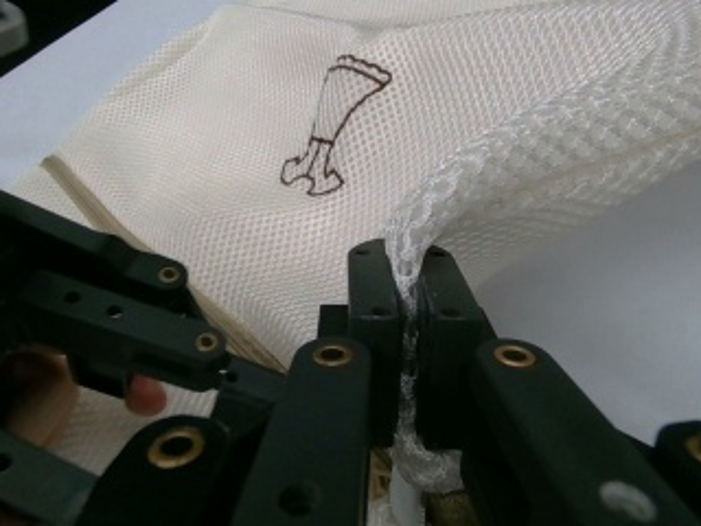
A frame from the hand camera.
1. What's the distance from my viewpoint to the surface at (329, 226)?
It's roughly 20.8 cm from the lens.
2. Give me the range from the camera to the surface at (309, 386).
The surface at (309, 386) sits about 6.6 cm away.
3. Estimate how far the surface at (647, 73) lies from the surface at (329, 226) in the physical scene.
Roughly 12.5 cm in a straight line.
